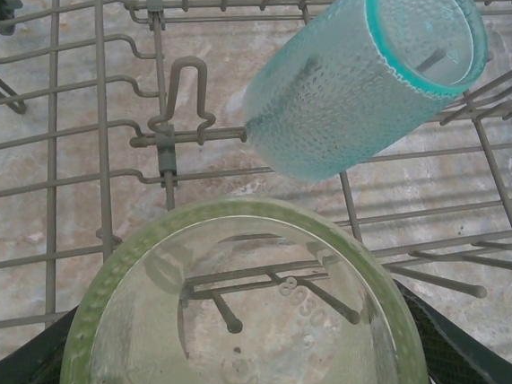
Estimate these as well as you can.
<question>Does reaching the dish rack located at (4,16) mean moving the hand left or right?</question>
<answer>Left</answer>
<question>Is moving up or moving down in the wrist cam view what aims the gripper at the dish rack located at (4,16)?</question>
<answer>Up</answer>
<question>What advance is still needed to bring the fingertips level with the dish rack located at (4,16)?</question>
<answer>Roughly 19.7cm</answer>
